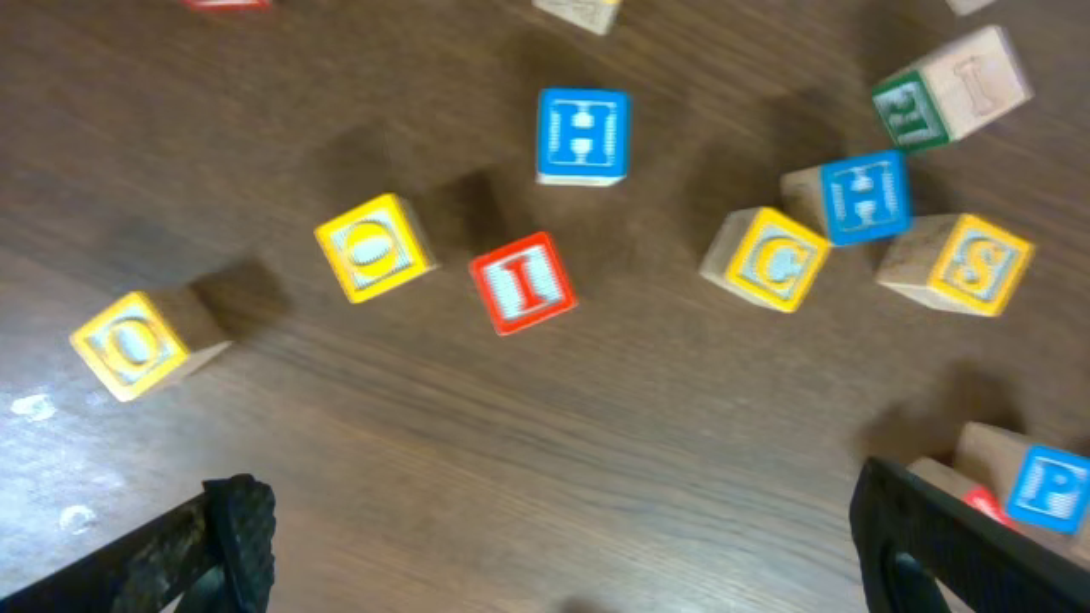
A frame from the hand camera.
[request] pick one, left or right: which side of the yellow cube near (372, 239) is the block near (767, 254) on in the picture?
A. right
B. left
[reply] A
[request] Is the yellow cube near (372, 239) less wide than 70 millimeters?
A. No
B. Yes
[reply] B
